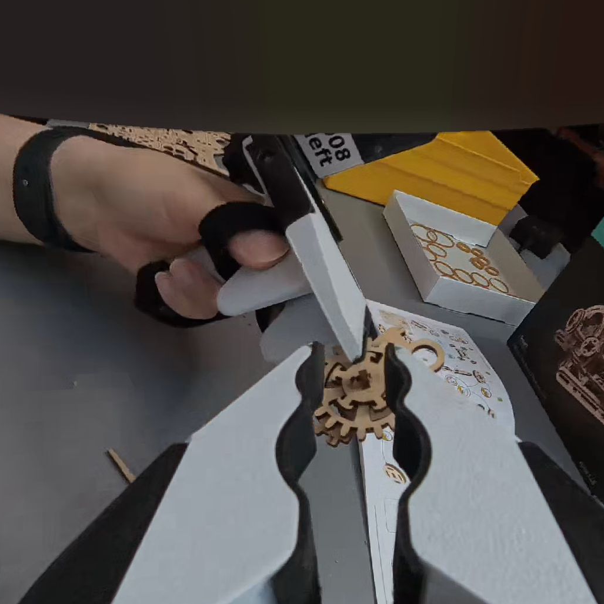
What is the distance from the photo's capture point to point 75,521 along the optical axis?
212 mm

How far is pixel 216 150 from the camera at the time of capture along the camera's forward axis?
0.579 metres

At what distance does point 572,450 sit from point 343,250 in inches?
11.60

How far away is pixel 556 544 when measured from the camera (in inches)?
2.50

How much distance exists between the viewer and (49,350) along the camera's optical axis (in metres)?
0.287

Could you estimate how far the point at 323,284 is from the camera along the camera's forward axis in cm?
19.0

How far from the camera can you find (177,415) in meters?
0.276

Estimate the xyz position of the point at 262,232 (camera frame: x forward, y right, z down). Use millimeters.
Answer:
(217, -15, -28)

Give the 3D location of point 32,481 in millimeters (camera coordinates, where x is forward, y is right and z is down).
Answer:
(222, -121, 84)

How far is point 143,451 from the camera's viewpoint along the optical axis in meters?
0.251

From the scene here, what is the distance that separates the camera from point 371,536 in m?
0.246

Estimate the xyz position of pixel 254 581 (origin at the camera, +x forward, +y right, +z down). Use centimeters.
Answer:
(6.3, -0.7, 4.0)

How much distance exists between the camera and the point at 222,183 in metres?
0.268
